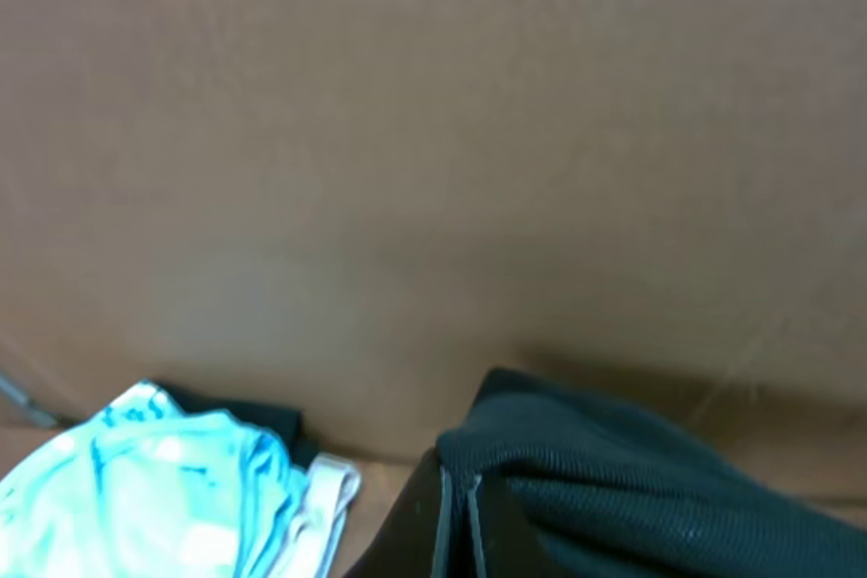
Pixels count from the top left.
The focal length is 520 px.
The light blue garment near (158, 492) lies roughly 43 cm from the fingertips.
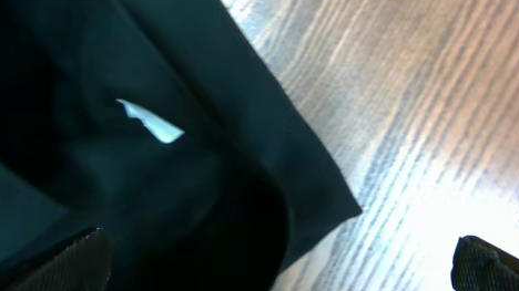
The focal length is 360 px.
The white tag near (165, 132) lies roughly 14 cm from the fingertips.
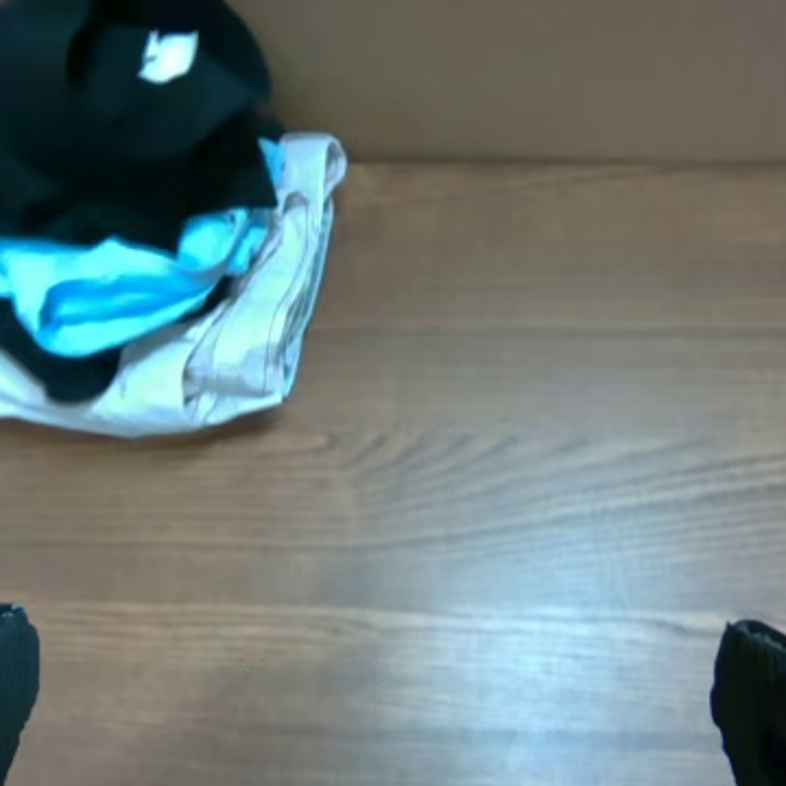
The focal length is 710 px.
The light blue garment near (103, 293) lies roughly 34 cm from the fingertips.
